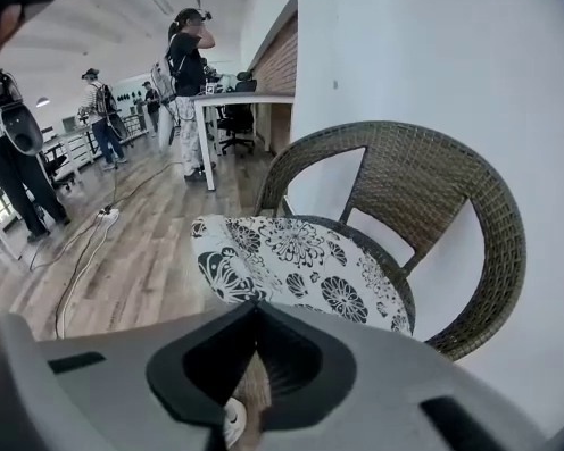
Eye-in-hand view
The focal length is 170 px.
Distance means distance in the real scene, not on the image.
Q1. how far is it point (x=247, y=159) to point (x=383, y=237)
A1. approx. 1.972 m

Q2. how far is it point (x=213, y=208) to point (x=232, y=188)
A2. approx. 0.344 m

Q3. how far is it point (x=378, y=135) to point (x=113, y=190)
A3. approx. 2.292 m

